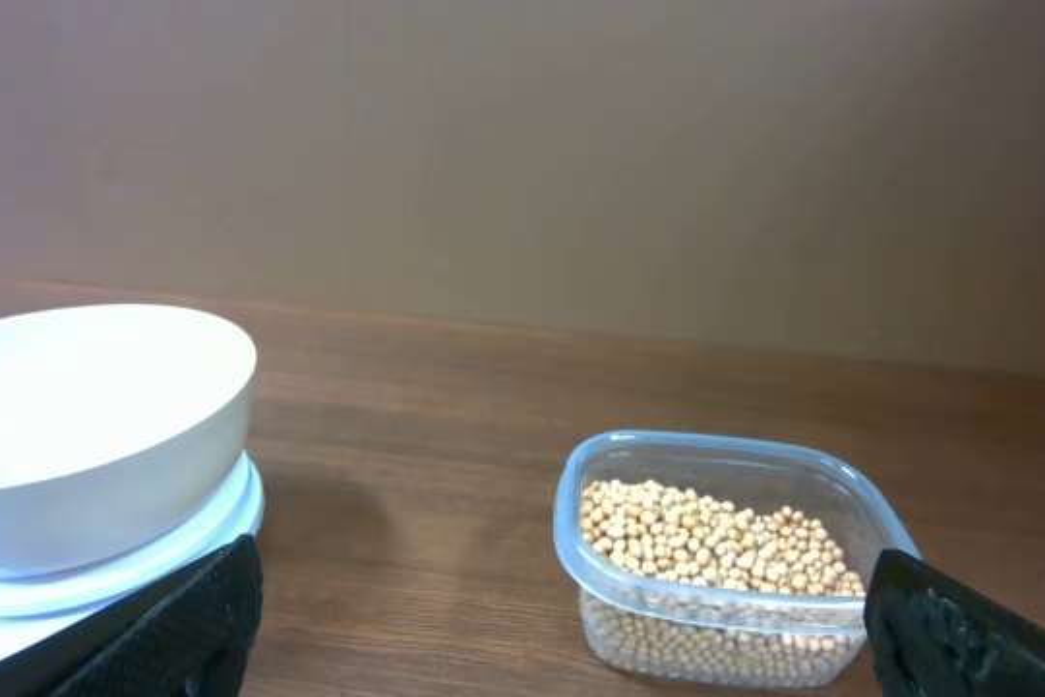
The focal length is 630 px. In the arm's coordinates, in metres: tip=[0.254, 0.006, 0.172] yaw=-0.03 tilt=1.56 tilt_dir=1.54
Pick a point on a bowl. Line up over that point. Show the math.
Bowl: at (101, 388)
Going straight down, the gripper lands: below the image
Offset right in the image ≈ -0.260 m
Offset up in the image ≈ 0.239 m
Image right, in the arm's axes = (cos(yaw), sin(yaw)) = (cos(-0.03), sin(-0.03)) = (1.000, -0.030)
Image up, in the arm's axes = (-sin(yaw), cos(yaw)) = (0.030, 1.000)
Move = offset right × image right + offset up × image up = -0.260 × (1.000, -0.030) + 0.239 × (0.030, 1.000) = (-0.253, 0.247) m
New position = tip + move = (0.254, 0.006) + (-0.253, 0.247) = (0.001, 0.253) m
Distance to move = √((-0.253)² + 0.247²) = 0.354 m
Lined up before the move (within 0.02 m)? 0.354 ≥ 0.02, so no
